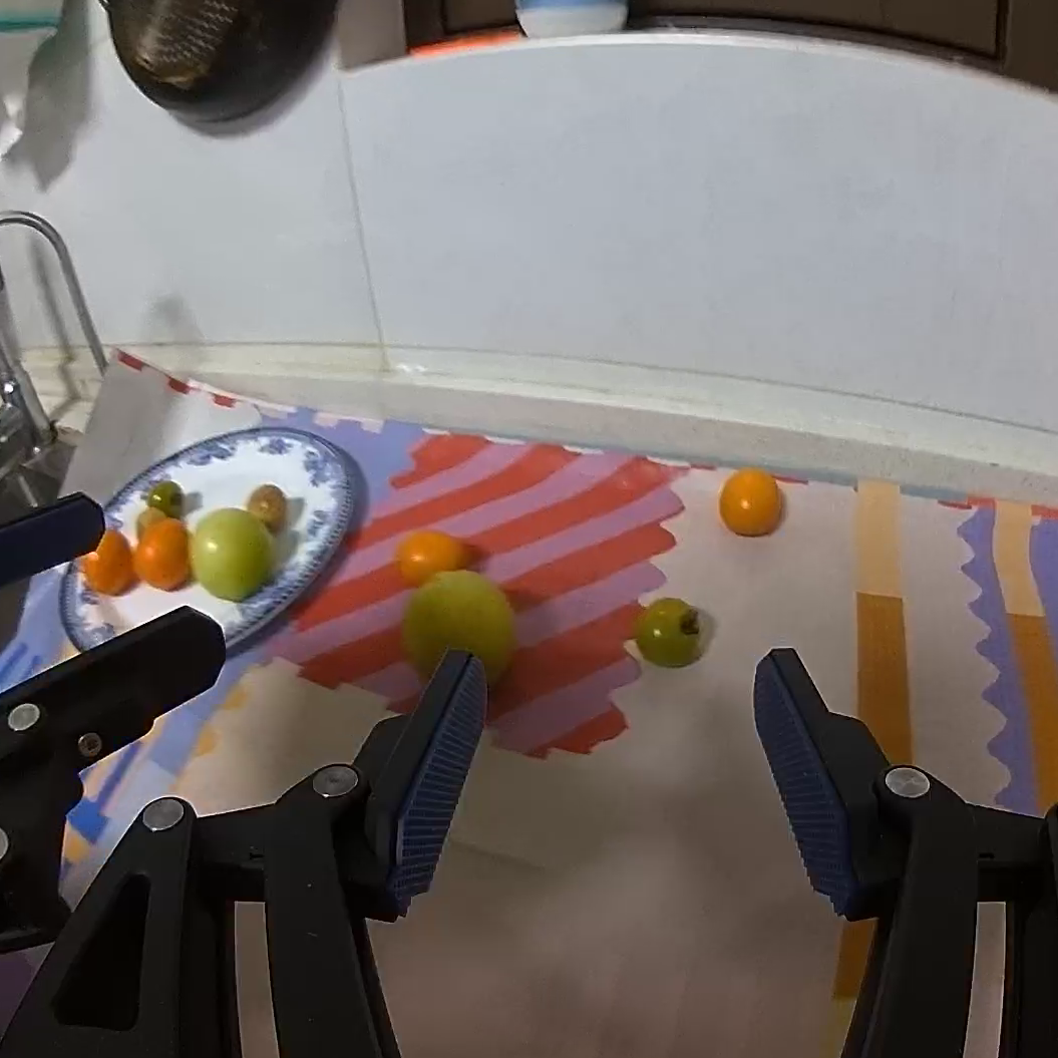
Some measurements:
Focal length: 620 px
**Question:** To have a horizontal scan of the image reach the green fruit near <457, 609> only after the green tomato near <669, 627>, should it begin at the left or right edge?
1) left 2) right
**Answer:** 2

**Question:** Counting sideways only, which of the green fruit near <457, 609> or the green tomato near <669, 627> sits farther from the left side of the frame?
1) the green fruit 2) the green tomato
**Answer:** 2

